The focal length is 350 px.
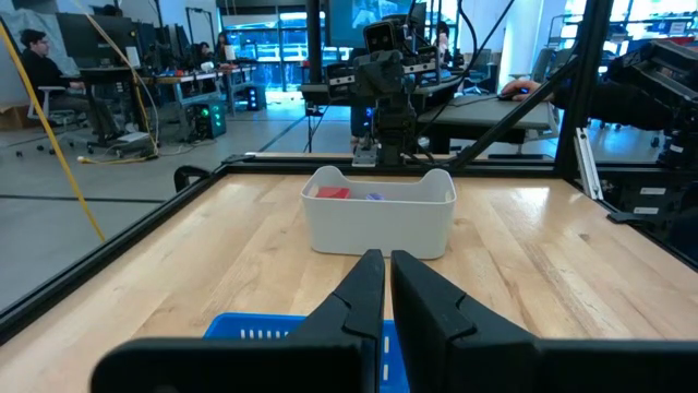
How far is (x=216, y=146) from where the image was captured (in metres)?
3.510

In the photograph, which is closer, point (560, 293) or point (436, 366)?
point (436, 366)

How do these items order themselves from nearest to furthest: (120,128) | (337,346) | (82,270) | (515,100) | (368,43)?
(337,346) < (82,270) < (368,43) < (515,100) < (120,128)

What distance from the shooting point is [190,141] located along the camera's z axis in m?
3.752

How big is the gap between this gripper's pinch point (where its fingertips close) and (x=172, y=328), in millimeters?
331

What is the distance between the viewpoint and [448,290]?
0.252ft

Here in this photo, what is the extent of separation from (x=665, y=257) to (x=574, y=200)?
19.4 centimetres

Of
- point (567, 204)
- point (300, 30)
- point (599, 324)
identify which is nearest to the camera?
point (599, 324)

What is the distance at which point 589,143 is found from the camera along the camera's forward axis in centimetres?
69.0

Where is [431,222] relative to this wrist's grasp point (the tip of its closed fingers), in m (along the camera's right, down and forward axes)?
(0.086, 0.008, 0.316)

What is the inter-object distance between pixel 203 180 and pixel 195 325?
42.7 centimetres

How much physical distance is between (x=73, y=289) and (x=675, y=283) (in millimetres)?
706

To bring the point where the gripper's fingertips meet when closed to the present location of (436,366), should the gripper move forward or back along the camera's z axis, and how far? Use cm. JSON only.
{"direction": "back", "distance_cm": 4.4}

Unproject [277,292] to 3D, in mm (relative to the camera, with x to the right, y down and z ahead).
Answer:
(-86, 106, 408)

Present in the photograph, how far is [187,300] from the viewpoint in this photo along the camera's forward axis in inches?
15.56

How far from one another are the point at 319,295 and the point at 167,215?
13.61 inches

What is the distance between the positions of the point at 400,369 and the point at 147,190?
3.071 m

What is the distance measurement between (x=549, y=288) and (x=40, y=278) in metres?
2.275

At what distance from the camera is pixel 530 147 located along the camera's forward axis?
1.011m

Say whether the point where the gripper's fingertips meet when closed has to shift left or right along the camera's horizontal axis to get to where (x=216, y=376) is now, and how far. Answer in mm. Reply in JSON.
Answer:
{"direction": "left", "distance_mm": 24}

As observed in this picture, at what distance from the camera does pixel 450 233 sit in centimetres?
53.0

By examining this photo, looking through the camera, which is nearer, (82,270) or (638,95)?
(82,270)

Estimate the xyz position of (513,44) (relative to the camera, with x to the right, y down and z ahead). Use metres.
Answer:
(1.692, -1.631, 3.674)

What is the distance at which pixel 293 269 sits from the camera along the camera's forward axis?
1.476 feet

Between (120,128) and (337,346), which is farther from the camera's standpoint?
(120,128)

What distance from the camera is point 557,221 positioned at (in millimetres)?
564

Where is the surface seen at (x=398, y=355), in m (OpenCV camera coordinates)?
(0.037, 0.122, 0.277)
